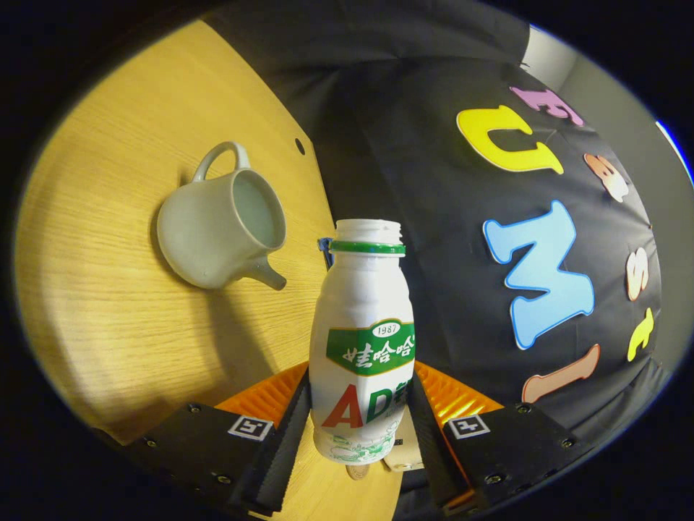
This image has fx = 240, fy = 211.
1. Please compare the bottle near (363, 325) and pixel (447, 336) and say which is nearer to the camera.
The bottle near (363, 325).
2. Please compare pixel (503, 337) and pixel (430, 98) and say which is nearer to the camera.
Pixel (503, 337).
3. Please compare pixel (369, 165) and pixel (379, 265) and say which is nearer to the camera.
Pixel (379, 265).
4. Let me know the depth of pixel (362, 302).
Approx. 9.7 centimetres.
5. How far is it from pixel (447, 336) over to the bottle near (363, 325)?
Approx. 45.8 centimetres.
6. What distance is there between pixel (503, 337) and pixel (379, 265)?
Approx. 51.0 centimetres.
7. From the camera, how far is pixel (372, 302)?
Approx. 9.7 centimetres.
